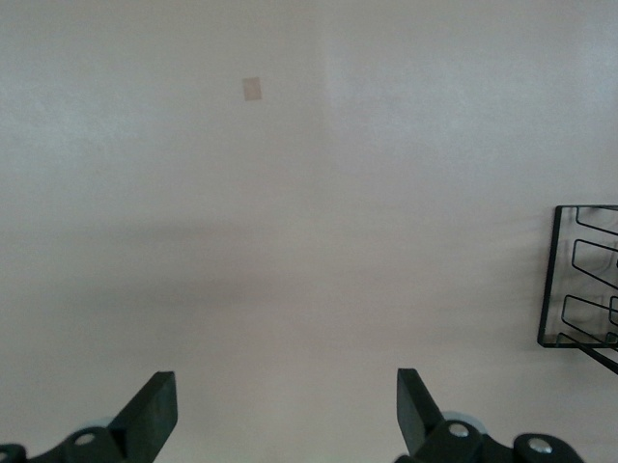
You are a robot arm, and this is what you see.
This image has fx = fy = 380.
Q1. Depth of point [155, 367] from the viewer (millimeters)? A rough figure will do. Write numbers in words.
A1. six hundred millimetres

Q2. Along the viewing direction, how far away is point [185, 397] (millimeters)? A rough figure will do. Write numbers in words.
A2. six hundred twelve millimetres

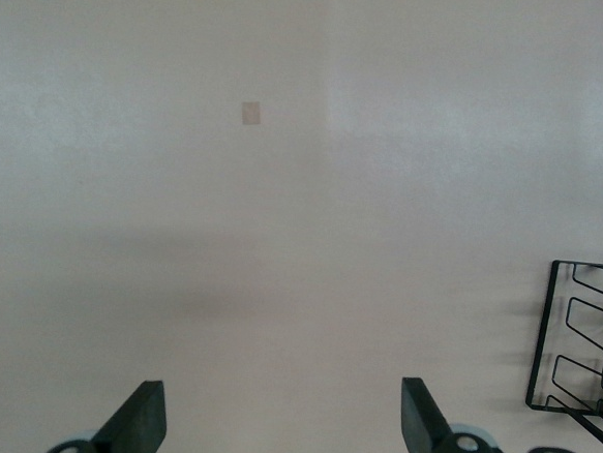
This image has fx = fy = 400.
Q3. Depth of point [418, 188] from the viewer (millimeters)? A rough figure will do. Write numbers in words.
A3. five hundred fifty-five millimetres

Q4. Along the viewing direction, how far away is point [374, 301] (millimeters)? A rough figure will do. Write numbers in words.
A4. five hundred seventy-four millimetres

